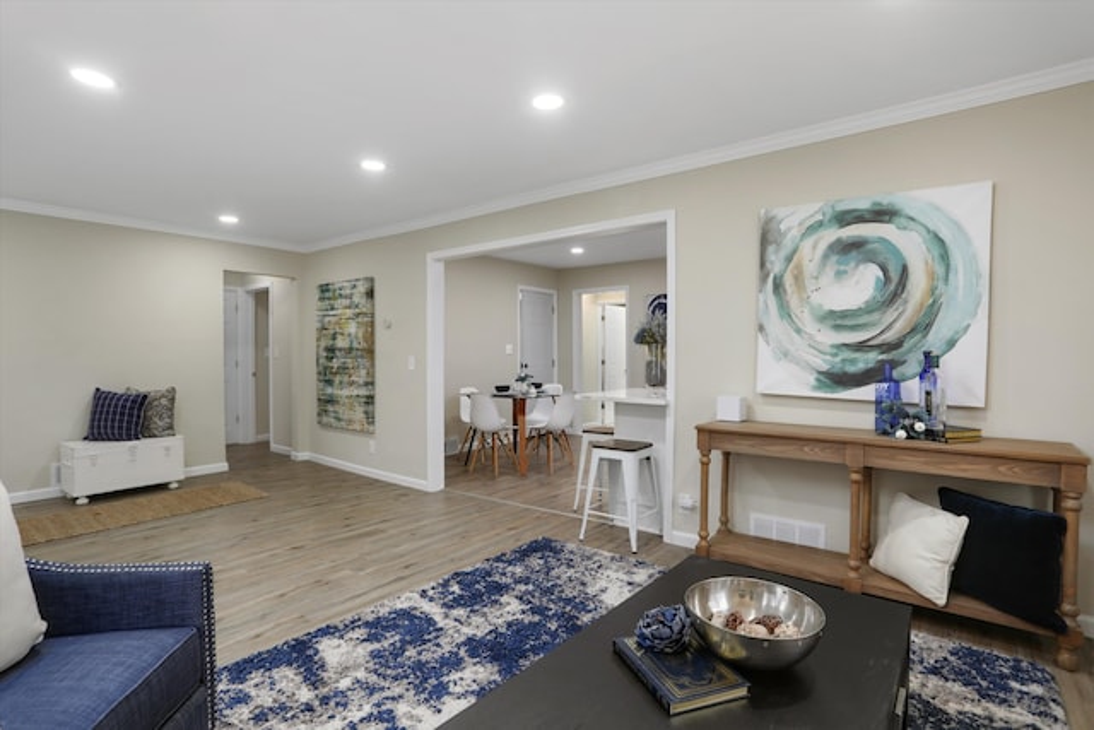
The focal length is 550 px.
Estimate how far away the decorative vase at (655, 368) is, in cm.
461.7
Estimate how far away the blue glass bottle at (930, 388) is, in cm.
262.7
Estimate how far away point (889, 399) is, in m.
2.77
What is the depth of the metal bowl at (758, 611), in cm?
155.4
